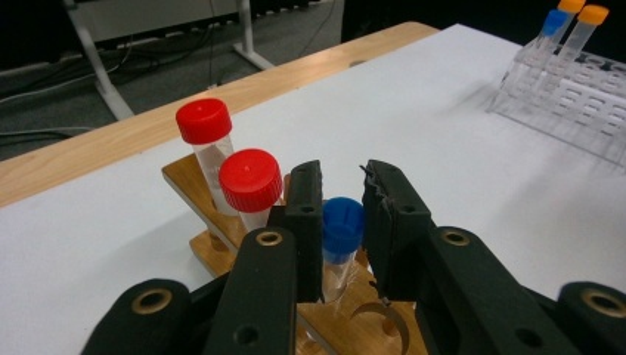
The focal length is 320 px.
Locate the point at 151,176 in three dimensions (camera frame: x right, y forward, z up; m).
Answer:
(-0.146, 0.288, 0.001)

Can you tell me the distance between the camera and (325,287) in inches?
4.68

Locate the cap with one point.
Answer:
(343, 222)

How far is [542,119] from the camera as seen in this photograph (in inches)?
14.11

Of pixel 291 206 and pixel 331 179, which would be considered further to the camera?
pixel 331 179

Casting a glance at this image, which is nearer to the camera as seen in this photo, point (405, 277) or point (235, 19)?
point (405, 277)

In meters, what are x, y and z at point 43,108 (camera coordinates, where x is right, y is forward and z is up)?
(-1.204, 1.420, 0.310)

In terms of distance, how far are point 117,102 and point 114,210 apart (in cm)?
139.4

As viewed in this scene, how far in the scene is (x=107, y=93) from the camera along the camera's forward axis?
144.4cm

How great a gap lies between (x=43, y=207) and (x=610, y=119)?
0.524 m

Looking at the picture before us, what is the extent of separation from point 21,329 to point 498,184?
37.9 centimetres

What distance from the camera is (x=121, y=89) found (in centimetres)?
156.0

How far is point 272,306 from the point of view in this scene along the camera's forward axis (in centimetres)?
5.3

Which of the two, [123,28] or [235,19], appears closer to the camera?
[123,28]

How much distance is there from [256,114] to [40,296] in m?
0.245

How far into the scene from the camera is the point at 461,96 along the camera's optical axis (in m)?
0.416

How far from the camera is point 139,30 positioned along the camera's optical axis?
1.461 meters

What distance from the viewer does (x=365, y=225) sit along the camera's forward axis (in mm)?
94
